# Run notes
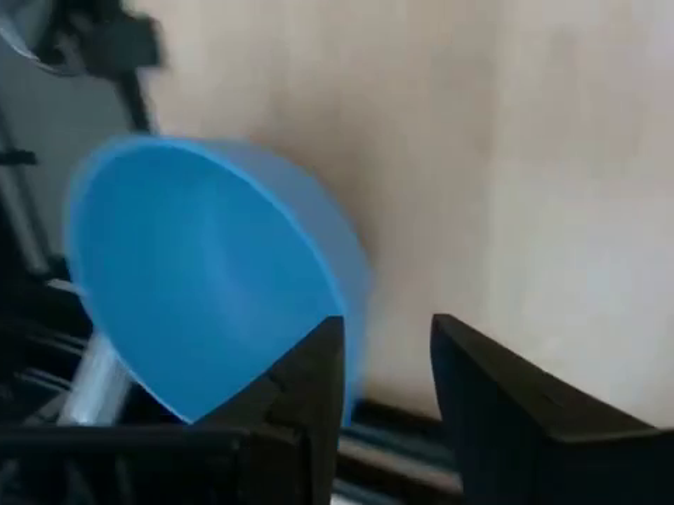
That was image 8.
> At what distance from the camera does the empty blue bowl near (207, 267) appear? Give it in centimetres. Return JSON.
{"estimate_cm": 27.3}
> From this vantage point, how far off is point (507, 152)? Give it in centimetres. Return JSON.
{"estimate_cm": 18.7}
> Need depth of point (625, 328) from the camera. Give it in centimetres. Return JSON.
{"estimate_cm": 19.2}
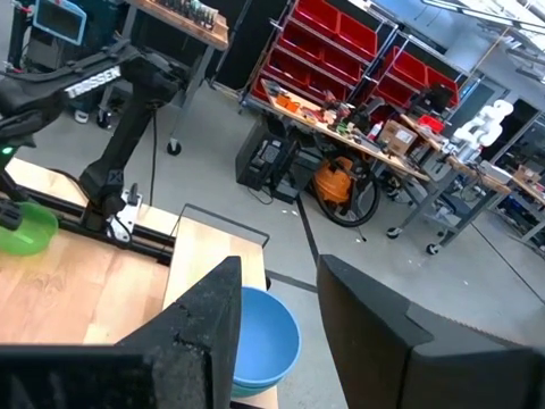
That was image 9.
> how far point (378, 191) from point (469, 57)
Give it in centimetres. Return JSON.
{"estimate_cm": 302.8}
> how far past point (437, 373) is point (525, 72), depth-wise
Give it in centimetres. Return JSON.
{"estimate_cm": 535.2}
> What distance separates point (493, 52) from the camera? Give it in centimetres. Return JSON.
{"estimate_cm": 532.8}
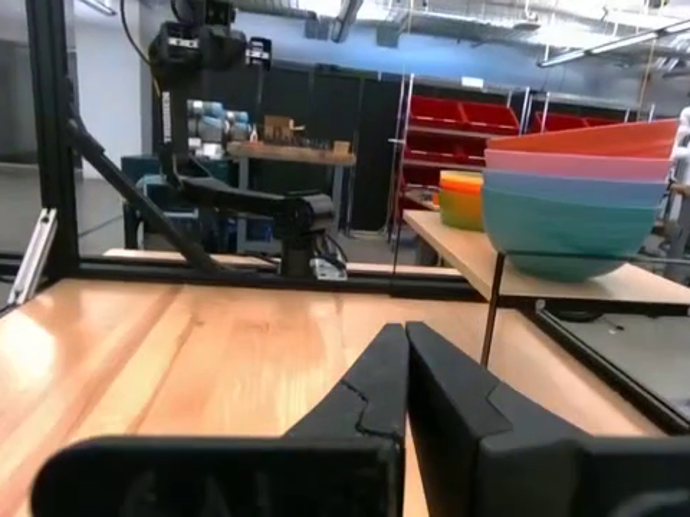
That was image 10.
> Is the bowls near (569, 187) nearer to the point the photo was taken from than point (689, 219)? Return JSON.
{"estimate": true}
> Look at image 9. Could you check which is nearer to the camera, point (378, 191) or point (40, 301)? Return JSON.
{"estimate": "point (40, 301)"}
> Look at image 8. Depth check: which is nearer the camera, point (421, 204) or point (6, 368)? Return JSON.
{"estimate": "point (421, 204)"}
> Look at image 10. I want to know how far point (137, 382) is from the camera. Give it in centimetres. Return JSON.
{"estimate_cm": 46.1}
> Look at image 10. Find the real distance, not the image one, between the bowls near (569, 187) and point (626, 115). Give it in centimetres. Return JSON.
{"estimate_cm": 565.8}
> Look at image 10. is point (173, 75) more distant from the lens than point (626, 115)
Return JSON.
{"estimate": false}
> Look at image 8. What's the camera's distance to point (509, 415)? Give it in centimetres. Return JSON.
{"estimate_cm": 6.6}
